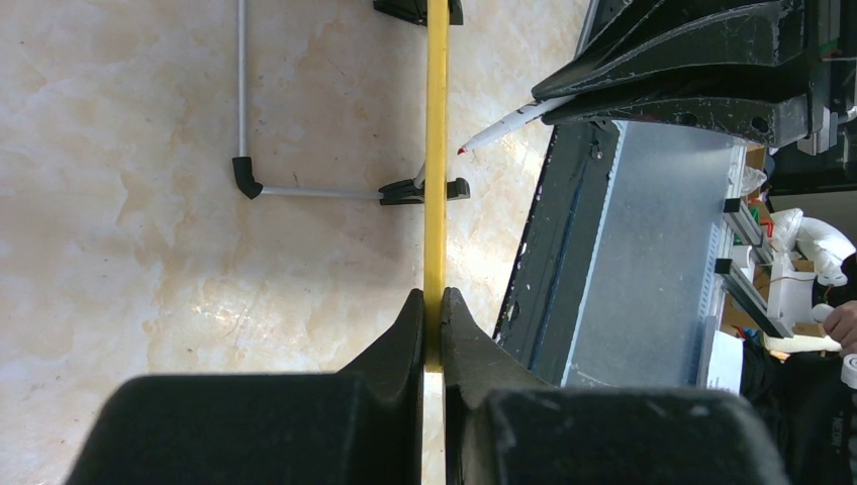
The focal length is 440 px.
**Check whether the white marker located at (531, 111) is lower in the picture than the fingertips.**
No.

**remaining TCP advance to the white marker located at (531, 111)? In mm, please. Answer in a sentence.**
To be level with the white marker located at (531, 111), the gripper must still advance 138 mm.

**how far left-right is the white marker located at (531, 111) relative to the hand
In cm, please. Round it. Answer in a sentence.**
The side-to-side move that centers the gripper on the white marker located at (531, 111) is 5 cm right.

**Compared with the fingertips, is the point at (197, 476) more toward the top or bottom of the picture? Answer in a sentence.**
The point at (197, 476) is nearer the bottom of the picture than the fingertips.

